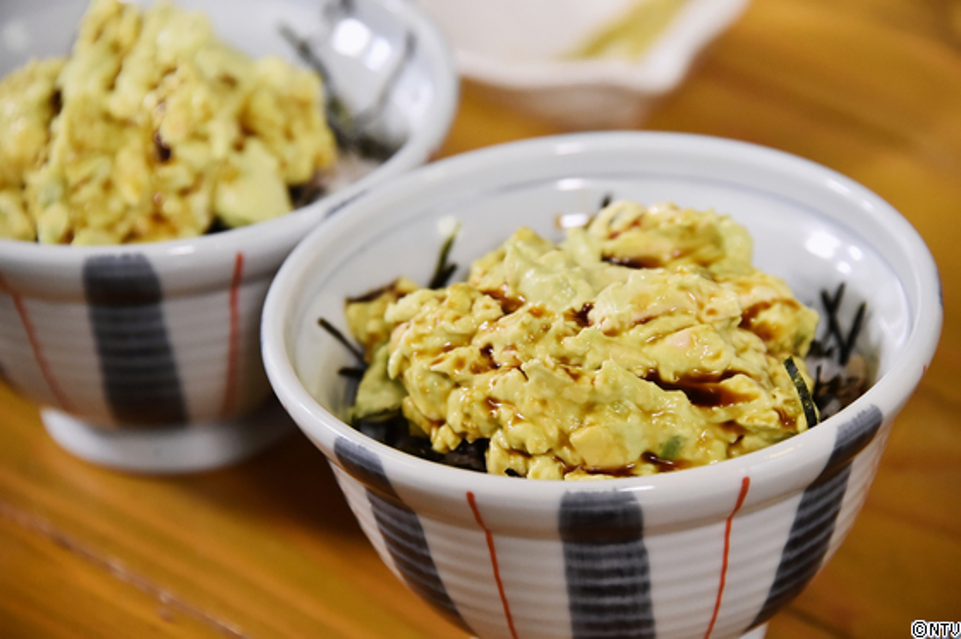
The food in bowl at (591, 352) has a depth from the camera of 31.5 cm.
In the real world, the longest dimension of the food in bowl at (591, 352) is about 9.7 cm.
